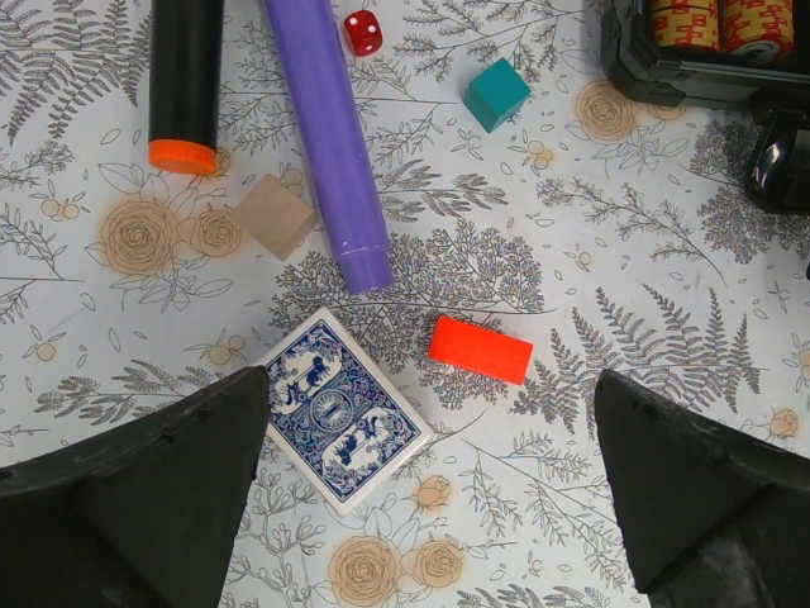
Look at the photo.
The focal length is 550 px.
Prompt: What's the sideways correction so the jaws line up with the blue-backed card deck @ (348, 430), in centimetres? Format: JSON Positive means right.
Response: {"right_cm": -4.3}

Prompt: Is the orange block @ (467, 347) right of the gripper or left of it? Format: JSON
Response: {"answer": "right"}

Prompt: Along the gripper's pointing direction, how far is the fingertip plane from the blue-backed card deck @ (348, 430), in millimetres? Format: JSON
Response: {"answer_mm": 52}

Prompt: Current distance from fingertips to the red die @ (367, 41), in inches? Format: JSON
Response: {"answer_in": 9.0}

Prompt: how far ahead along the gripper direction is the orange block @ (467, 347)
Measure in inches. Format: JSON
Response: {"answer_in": 3.6}

